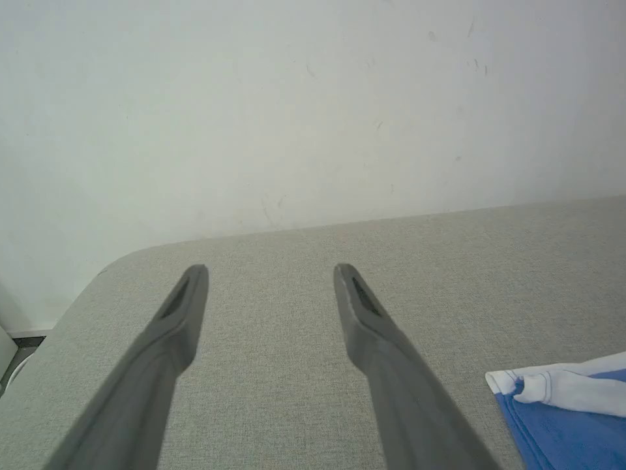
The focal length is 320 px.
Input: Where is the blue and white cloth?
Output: The blue and white cloth is on the grey surface, at the right edge of the view.
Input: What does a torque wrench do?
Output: It tightens a bolt or nut to a chosen amount of turning force.
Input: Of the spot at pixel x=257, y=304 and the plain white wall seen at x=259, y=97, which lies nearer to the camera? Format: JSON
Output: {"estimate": "spot at pixel x=257, y=304"}
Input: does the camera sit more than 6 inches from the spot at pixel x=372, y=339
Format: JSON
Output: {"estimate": false}
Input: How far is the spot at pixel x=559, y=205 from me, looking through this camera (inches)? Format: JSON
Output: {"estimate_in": 20.3}
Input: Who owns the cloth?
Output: Can't tell from the photo.
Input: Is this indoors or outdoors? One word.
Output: Indoors
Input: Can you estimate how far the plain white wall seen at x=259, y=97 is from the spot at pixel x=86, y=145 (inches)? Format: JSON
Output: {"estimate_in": 13.8}
